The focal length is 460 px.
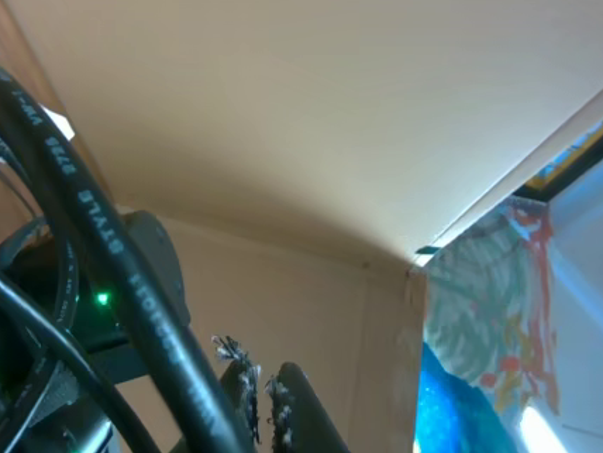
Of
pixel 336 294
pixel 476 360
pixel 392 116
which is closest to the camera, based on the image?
pixel 392 116

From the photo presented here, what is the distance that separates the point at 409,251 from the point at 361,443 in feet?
1.360

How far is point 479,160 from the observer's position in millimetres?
711

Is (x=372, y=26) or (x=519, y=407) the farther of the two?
(x=519, y=407)

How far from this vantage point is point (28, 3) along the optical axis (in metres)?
0.563

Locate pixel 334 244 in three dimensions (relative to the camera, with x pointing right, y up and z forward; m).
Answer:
(0.075, -0.042, 1.071)

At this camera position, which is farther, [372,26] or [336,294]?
[336,294]

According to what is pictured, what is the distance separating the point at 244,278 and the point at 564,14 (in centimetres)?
79.1

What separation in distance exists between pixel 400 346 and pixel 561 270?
2.229 metres

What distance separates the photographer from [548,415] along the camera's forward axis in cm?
247.4

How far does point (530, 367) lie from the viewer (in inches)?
101.14

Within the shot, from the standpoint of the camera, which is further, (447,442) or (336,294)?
(447,442)

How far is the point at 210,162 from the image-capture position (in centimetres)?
84.0

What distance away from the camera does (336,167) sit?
0.788 meters

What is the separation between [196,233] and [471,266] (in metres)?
2.137

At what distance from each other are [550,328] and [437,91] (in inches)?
99.26

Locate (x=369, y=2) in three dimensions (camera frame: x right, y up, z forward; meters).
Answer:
(0.072, 0.239, 0.488)

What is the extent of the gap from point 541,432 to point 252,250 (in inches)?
78.07

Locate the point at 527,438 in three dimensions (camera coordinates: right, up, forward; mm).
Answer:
(1120, -1051, 2350)

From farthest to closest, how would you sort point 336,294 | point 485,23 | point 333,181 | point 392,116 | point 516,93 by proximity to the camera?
point 336,294
point 333,181
point 392,116
point 516,93
point 485,23

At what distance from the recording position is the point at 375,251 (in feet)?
3.491

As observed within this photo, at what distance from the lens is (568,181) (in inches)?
121.35

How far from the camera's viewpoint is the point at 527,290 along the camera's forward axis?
9.069ft
